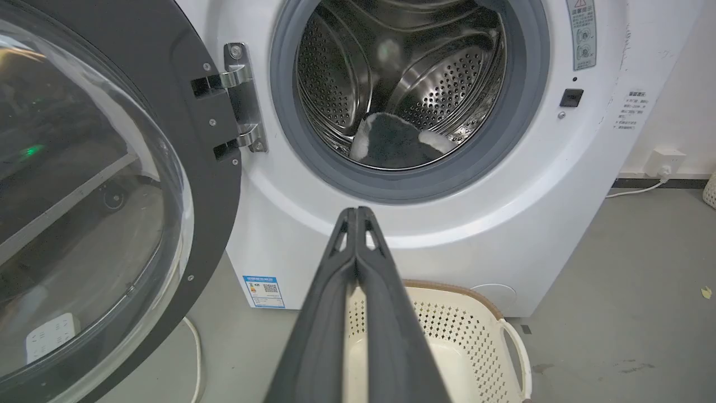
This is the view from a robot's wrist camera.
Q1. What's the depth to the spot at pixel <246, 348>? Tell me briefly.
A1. Around 565 millimetres.

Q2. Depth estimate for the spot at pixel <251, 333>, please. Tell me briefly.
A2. It's 590 millimetres away.

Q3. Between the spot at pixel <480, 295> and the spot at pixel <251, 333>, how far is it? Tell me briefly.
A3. approx 478 millimetres

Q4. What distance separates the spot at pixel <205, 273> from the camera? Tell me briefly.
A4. Looks like 356 millimetres.

